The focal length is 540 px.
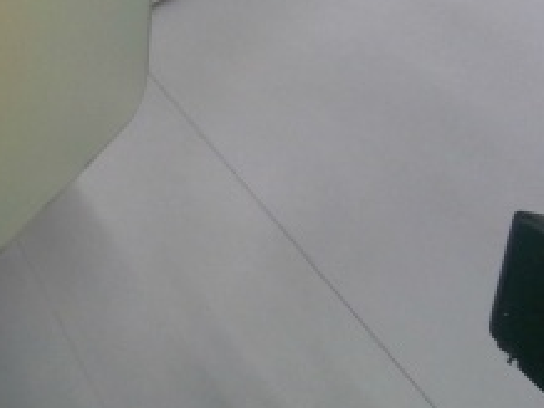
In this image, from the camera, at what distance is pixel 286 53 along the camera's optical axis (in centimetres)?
27.0

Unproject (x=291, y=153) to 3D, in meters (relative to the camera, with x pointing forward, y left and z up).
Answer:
(0.239, -0.008, 0.022)

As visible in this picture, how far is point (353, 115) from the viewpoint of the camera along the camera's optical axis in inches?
9.93

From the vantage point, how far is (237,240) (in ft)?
0.708

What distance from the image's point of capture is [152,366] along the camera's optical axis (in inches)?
7.38

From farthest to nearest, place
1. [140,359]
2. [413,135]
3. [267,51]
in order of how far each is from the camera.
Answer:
1. [267,51]
2. [413,135]
3. [140,359]

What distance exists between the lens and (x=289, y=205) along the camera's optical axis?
0.739 feet

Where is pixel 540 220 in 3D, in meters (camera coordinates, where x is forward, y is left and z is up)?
(0.094, -0.041, -0.003)

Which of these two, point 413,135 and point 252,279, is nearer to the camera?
point 252,279

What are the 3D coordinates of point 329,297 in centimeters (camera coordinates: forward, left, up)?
(20.6, -2.0, -3.4)

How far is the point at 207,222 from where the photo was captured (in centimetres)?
21.9

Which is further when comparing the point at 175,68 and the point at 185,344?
the point at 175,68

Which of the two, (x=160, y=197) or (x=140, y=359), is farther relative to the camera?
(x=160, y=197)

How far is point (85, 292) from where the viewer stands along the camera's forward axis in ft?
0.654

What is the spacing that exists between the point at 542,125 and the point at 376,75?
0.072m

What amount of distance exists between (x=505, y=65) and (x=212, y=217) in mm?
157

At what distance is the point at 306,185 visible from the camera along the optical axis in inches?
9.10

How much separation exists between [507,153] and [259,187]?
105 millimetres

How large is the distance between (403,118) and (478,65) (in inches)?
1.95

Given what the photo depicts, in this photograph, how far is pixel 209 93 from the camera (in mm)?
255

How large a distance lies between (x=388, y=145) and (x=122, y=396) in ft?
0.492

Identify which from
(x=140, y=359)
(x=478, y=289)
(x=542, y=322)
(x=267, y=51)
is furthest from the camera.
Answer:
(x=267, y=51)
